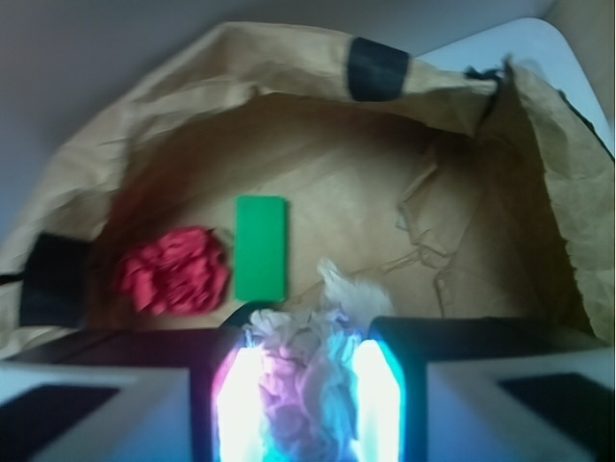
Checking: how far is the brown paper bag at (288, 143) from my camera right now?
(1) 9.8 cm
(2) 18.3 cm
(2) 18.3 cm
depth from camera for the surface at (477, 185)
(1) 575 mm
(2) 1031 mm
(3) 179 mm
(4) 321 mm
(3) 179 mm
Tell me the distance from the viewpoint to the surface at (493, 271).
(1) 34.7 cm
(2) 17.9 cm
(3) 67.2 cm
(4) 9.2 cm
(2) 17.9 cm
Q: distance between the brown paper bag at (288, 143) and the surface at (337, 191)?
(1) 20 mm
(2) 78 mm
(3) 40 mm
(3) 40 mm
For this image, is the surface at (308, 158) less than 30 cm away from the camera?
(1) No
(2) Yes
(2) Yes
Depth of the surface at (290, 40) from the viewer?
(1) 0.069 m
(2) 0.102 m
(2) 0.102 m
